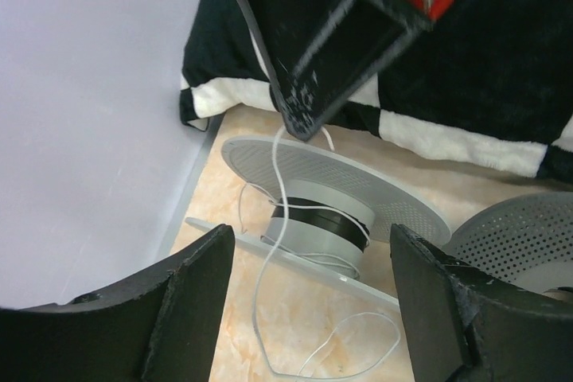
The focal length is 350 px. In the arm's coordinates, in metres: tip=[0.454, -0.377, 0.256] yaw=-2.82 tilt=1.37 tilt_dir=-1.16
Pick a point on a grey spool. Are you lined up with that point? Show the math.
Grey spool: pixel (553, 240)
Where the gripper would land if lowered straight down: (404, 311)
Offset right in the picture ≈ 0.126 m
Offset up in the picture ≈ 0.034 m
Picture right, in the arm's axes = (cos(yaw), sin(yaw)) = (cos(-2.82), sin(-2.82)) = (-0.949, -0.316)
Picture up, in the arm's axes = (-sin(yaw), cos(yaw)) = (0.316, -0.949)
Move = offset right × picture right + offset up × picture up = 0.126 × (-0.949, -0.316) + 0.034 × (0.316, -0.949) = (-0.109, -0.072) m
Target = tip + move = (0.454, -0.377) + (-0.109, -0.072) = (0.345, -0.449) m
Length of the move = √((-0.109)² + (-0.072)²) = 0.131 m
Lined up (within 0.02 m)? 0.131 ≥ 0.02, so no
